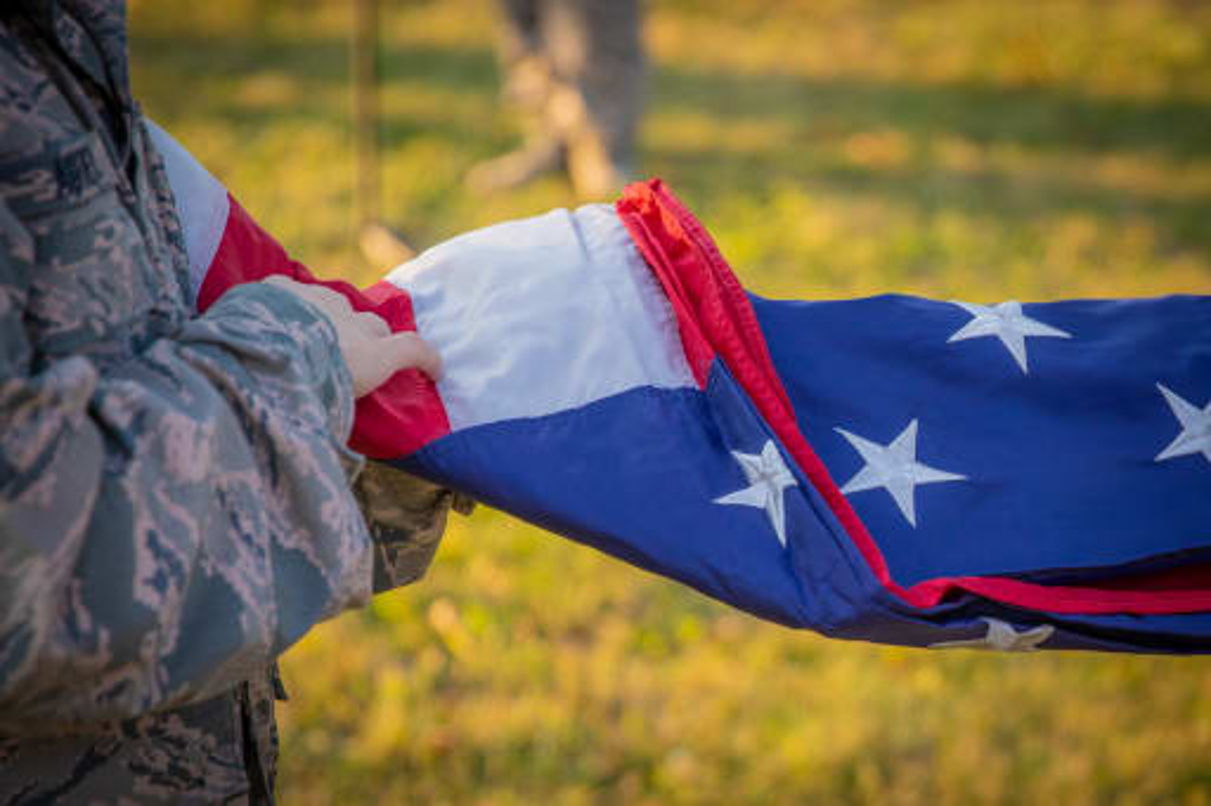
1. Range to the white star on flag near <895, 469>?
1. 18 in
2. 11 in
3. 29 in
4. 48 in
3
2. Order the spot at <15, 429> and the spot at <774, 485> by distance to the camera: which is closest?
1. the spot at <15, 429>
2. the spot at <774, 485>
1
3. Work out how far the spot at <793, 523> is from the camera's viewpoint.
1. 17 in
2. 27 in
2
4. How long would a straight line from the spot at <147, 627> to the white star on flag near <895, 469> be?
1. 14 in
2. 9 in
1
5. Measure the straight-line distance from the spot at <774, 485> to the spot at <15, 429>.
1. 6 in
2. 13 in
2
6. Estimate the distance between the camera and the spot at <147, 627>.
1. 12 in
2. 42 in
3. 22 in
3
